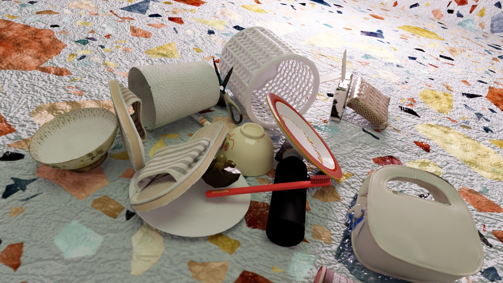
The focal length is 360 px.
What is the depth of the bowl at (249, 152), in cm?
73.4
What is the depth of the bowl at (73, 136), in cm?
62.7
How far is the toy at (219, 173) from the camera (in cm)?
64.4
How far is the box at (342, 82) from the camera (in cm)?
96.8
